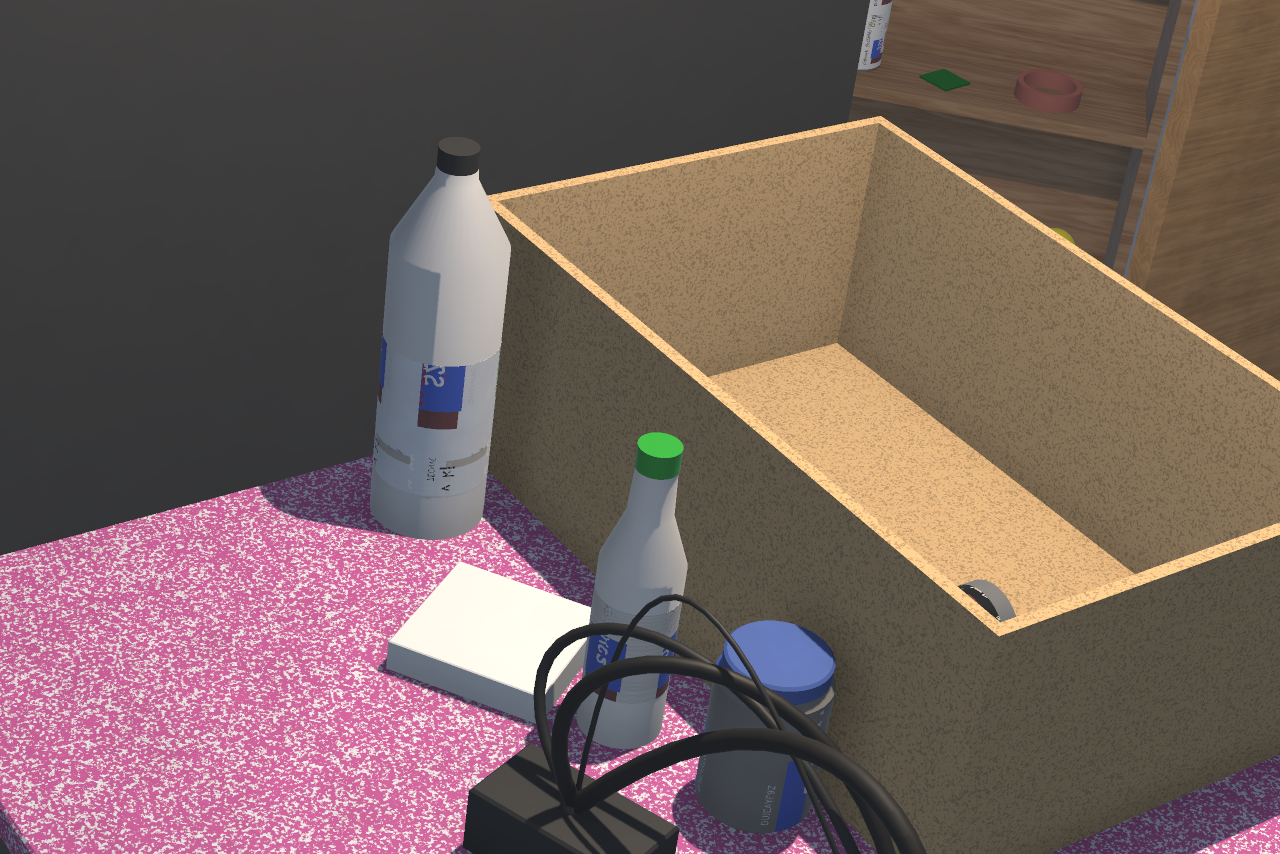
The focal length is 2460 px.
[request] Ranking pixel column 494, row 188 and the bottle located at column 440, row 353 by distance from the camera, which comes out farther?
[reply] Pixel column 494, row 188.
[request] How far from the camera would you say pixel column 1247, row 632 is?
[reply] 5.4 ft.
[request] Pixel column 127, row 183 — depth?
[reply] 6.8 ft.
[request] Does pixel column 42, row 443 or the jar located at column 764, row 776 sit farther from the camera?
[reply] Pixel column 42, row 443.
